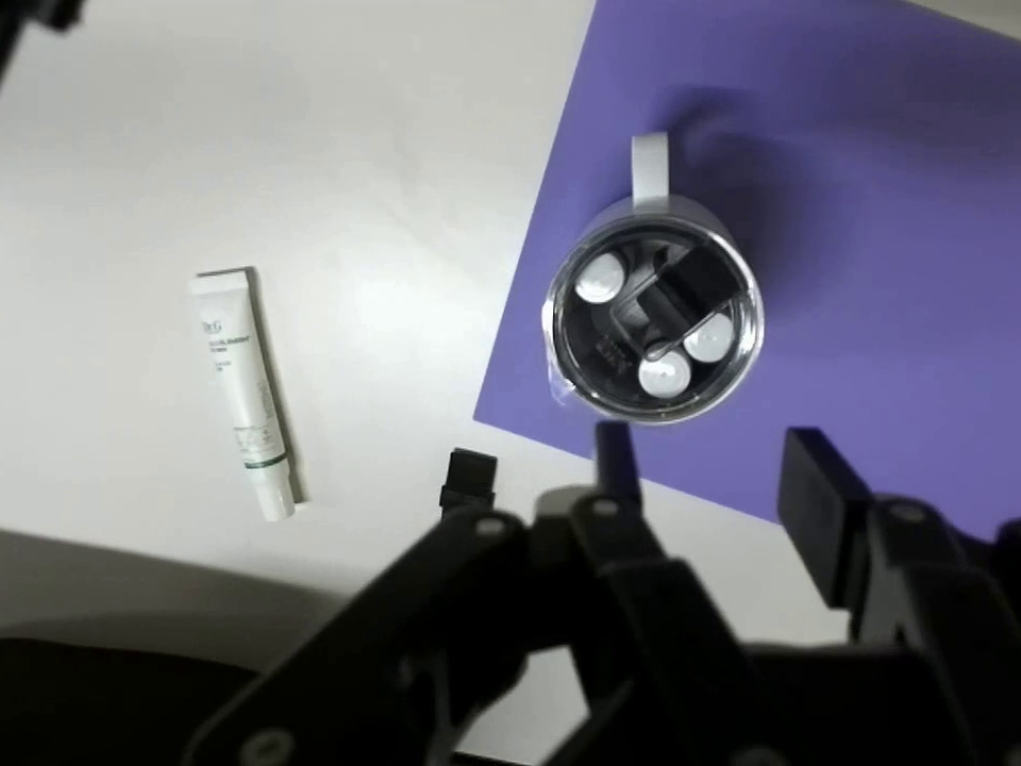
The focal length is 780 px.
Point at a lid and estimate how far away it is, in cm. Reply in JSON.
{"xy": [657, 313], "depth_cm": 30.7}
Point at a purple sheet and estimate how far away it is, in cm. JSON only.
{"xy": [949, 266], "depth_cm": 38.1}
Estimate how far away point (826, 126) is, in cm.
36.7
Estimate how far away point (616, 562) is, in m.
0.107
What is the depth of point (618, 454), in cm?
15.1
